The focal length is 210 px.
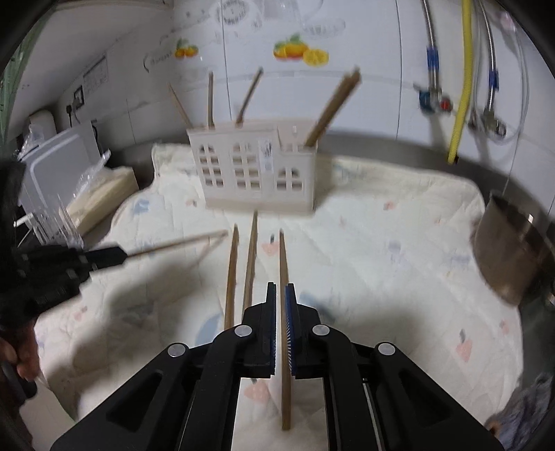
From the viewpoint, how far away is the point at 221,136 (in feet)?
0.875

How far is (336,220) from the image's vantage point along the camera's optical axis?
320 millimetres

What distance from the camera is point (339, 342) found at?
0.070m

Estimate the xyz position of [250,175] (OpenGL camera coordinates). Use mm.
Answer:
(-39, 89, -300)

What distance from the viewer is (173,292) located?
0.227m

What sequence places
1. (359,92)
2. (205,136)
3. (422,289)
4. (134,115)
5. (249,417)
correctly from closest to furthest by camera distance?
(249,417), (422,289), (205,136), (359,92), (134,115)

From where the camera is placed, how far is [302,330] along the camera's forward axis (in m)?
0.083

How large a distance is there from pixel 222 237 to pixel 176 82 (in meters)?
0.383

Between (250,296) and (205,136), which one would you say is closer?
(250,296)

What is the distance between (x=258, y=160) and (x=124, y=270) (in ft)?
0.839

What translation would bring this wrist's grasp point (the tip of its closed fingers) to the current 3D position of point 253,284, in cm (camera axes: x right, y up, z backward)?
(-2.8, -1.8, -10.4)

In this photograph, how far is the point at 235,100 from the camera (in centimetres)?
36.3

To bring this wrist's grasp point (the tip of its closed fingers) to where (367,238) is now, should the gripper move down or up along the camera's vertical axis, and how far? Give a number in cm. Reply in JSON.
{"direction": "up", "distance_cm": 3.3}

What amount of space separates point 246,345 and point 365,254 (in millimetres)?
226

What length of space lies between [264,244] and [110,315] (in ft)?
0.760

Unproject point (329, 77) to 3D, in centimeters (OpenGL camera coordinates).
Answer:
(9.2, 28.1, -29.4)

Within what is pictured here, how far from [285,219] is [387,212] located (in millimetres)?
176

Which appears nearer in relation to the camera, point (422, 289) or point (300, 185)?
point (422, 289)

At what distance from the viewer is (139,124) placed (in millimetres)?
437

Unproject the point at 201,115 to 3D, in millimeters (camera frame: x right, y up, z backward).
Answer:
(-167, 267, -396)

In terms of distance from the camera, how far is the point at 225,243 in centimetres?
29.2

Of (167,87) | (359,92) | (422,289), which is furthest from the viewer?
(167,87)

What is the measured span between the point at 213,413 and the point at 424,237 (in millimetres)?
345

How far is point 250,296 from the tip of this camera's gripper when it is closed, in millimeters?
100

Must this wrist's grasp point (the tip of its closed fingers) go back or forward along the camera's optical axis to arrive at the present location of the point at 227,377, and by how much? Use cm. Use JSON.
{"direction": "back", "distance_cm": 7.6}

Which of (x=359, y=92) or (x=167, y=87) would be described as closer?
(x=359, y=92)

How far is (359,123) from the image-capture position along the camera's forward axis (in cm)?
33.4
